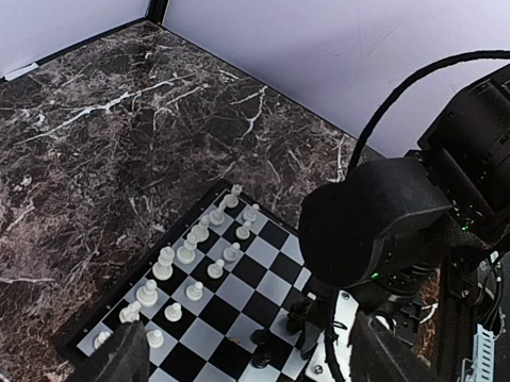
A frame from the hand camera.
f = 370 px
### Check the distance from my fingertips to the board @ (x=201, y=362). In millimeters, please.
239

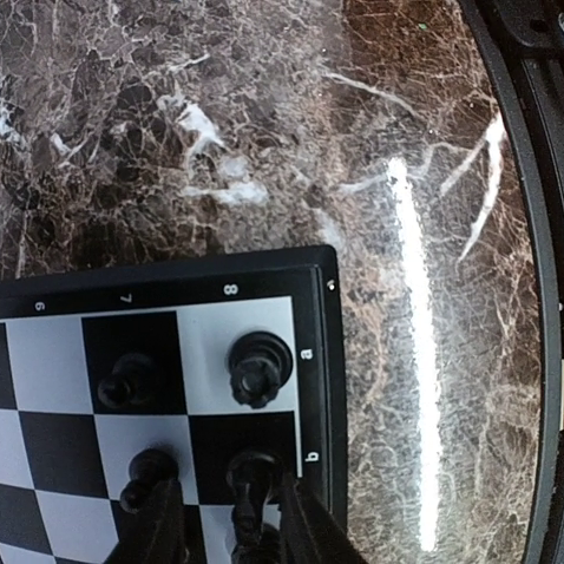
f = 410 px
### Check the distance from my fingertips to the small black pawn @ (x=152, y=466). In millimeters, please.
30

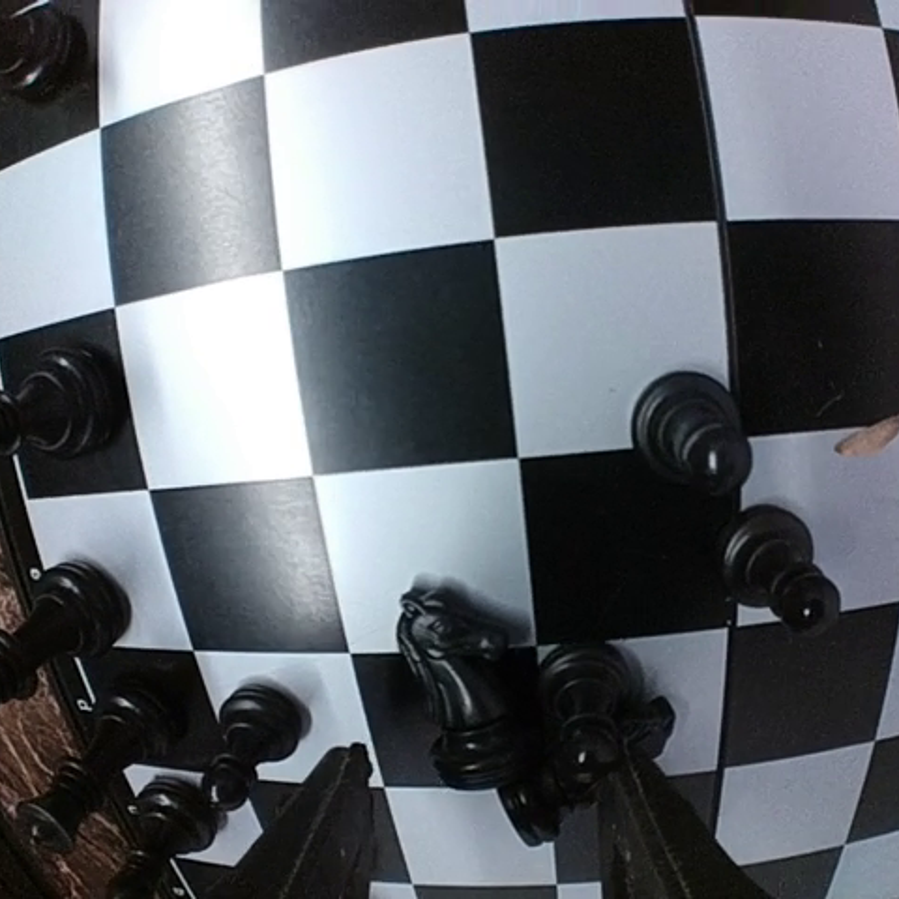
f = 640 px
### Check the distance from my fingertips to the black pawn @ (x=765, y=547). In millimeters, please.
56

